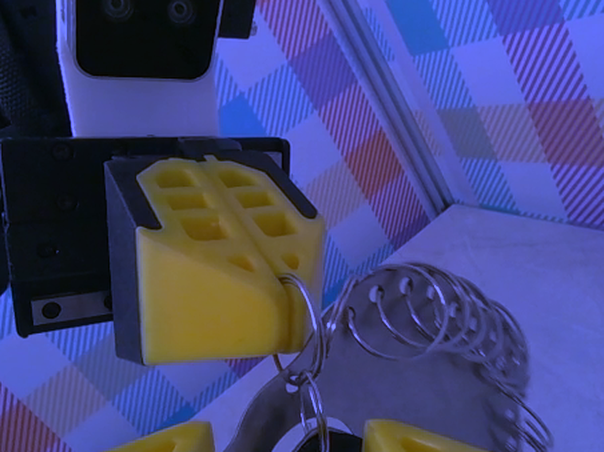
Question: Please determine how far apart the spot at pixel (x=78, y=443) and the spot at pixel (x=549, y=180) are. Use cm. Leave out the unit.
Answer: 77.0

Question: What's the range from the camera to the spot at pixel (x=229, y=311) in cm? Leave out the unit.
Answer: 11.4

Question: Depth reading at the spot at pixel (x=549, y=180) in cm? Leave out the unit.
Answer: 70.2

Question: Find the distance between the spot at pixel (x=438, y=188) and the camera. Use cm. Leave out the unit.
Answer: 92.1

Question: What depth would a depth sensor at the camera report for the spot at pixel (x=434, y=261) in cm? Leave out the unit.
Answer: 77.7

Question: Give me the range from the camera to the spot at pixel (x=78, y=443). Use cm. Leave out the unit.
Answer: 76.1

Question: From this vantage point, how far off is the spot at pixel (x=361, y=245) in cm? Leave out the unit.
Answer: 90.9

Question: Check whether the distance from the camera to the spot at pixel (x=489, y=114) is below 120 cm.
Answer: yes

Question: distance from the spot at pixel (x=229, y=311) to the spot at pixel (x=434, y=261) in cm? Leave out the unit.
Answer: 69.6

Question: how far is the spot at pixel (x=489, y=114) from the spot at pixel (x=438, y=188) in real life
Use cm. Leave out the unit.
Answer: 21.9

